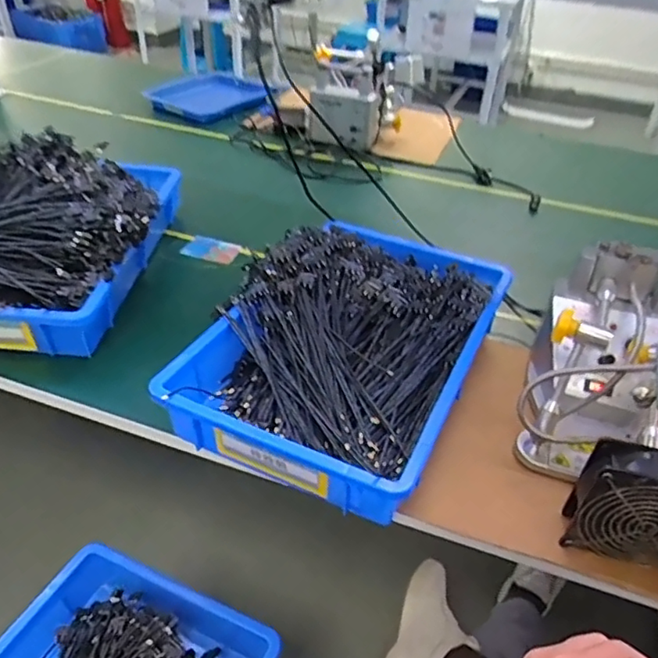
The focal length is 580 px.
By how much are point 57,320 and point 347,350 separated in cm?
35.1

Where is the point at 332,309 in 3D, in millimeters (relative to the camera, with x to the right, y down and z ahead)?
(5, -24, 731)

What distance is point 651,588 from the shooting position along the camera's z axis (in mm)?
511

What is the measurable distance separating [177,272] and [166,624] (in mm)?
522

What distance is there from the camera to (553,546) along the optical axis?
54.2cm

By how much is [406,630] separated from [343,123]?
3.460 feet

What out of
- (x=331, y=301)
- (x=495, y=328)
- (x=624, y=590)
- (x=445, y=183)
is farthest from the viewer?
(x=445, y=183)

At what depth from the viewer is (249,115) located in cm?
149.8

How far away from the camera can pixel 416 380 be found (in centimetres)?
68.1

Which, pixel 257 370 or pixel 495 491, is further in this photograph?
pixel 257 370

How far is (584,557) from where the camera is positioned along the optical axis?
0.53 m

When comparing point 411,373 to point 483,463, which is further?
point 411,373

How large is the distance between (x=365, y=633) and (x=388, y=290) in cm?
84.0

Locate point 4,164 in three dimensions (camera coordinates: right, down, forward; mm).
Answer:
(-476, -240, 881)

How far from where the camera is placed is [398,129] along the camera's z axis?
1.43 m

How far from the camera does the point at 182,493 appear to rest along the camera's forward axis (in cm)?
139.9

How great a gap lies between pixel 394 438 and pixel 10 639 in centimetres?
52.7

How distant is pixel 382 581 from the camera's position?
1.27 m

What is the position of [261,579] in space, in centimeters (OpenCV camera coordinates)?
(-14.7, 54.5, 123.6)

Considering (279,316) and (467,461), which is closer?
(467,461)

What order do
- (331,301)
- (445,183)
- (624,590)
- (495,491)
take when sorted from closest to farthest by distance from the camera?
(624,590) → (495,491) → (331,301) → (445,183)

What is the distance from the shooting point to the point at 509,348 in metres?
0.80

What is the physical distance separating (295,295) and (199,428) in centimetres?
21.4
